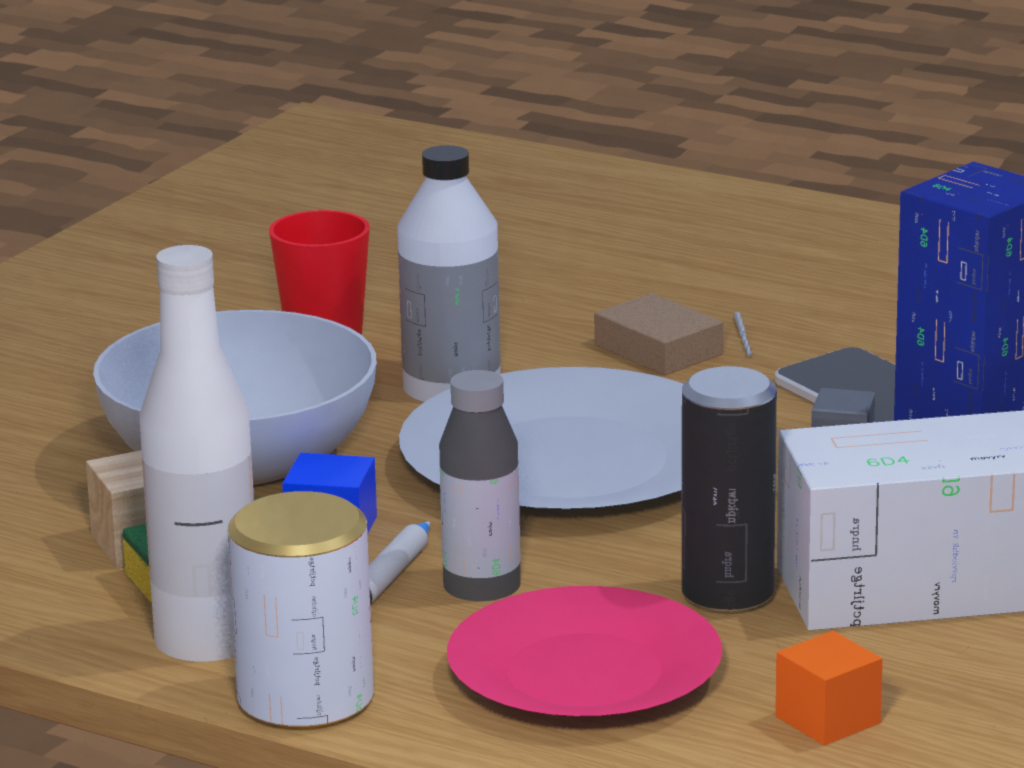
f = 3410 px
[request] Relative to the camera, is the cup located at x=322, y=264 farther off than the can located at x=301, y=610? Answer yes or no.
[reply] Yes.
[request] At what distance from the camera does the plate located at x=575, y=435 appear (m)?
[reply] It's about 2.2 m away.
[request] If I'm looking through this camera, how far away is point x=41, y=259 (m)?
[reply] Approximately 2.5 m.
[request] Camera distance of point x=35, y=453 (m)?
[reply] 2.2 m.
